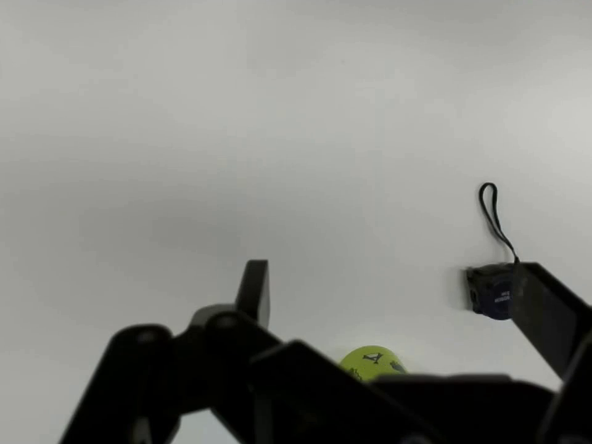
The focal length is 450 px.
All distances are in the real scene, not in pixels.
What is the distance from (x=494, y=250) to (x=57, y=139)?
47.6 cm

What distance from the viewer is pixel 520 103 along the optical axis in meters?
0.483

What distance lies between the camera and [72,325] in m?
0.473

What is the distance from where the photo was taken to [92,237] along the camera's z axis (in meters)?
0.455

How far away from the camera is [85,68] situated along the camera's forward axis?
0.418 metres

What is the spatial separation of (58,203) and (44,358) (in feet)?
0.549

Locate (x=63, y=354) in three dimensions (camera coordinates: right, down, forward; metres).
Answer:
(-0.243, 0.138, 0.479)

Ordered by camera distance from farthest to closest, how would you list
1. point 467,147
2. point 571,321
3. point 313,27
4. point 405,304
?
1. point 405,304
2. point 467,147
3. point 313,27
4. point 571,321

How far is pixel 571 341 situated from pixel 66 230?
1.459 ft

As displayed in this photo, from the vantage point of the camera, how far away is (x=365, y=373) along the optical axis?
481 mm

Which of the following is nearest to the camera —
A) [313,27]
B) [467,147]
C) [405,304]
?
[313,27]

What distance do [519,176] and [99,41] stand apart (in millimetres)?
452

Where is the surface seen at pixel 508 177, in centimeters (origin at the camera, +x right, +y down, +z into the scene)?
(23.8, -5.0, 50.2)

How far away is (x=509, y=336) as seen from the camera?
21.75 inches

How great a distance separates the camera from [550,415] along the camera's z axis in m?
0.074

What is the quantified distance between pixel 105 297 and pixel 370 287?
28.4cm

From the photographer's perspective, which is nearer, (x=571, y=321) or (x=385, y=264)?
(x=571, y=321)

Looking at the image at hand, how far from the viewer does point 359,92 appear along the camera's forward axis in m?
0.457

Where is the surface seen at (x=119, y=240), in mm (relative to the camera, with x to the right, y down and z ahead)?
(-177, 18, 459)

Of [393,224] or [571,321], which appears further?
[393,224]

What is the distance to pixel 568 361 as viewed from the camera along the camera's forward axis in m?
0.126

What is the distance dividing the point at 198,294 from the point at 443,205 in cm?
28.4
